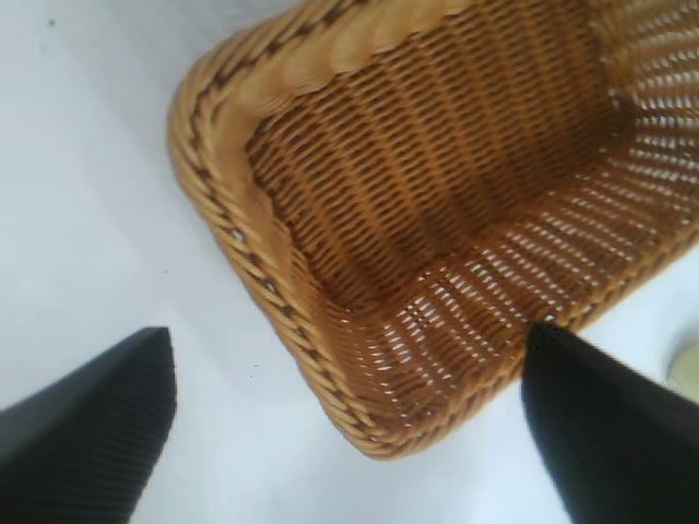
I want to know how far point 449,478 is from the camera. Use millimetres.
~404mm
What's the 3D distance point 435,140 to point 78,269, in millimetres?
~194mm
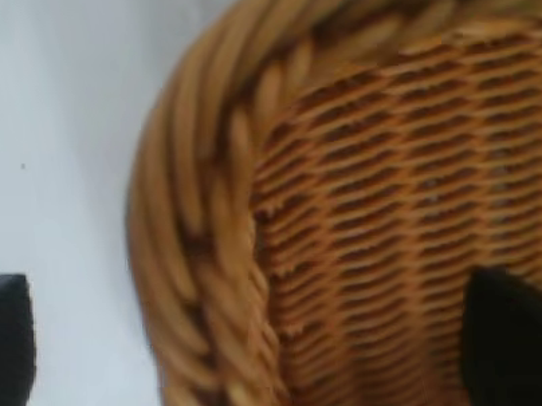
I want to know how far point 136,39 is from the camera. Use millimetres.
~177mm
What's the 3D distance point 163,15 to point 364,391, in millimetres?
~131mm
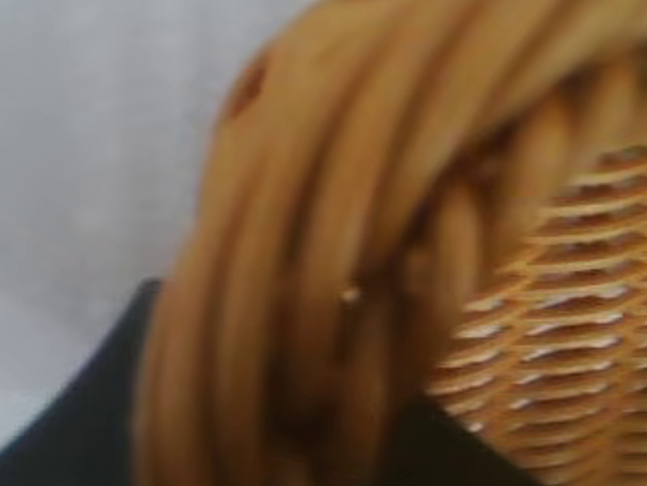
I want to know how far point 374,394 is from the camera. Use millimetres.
~91mm
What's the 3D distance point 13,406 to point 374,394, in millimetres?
~141mm
